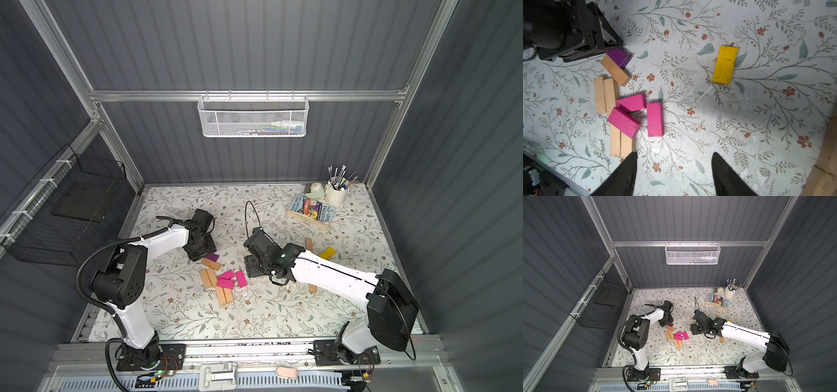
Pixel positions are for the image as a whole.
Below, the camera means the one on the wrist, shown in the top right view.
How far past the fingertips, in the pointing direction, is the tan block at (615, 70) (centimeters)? Around 16.9 centimeters to go.
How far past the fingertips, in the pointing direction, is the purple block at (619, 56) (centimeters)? Around 18.1 centimeters to go.
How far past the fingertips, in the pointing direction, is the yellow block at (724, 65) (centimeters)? Around 13.1 centimeters to go.
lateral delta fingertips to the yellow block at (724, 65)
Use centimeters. Just about 8.4 centimeters to the right.
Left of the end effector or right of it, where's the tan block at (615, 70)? Left.
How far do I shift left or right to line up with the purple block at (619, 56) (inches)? It's 4.8 inches to the left.
